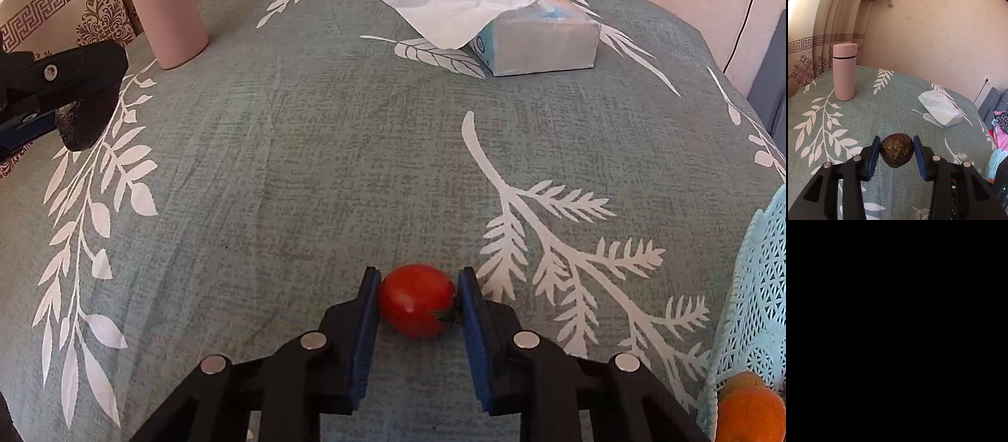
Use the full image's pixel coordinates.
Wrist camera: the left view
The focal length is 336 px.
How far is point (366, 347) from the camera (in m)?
0.09
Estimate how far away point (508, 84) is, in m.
0.20
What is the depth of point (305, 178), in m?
0.17
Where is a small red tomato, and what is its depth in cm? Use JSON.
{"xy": [416, 300], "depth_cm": 10.6}
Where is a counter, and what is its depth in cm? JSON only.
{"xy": [311, 165], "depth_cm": 17.0}
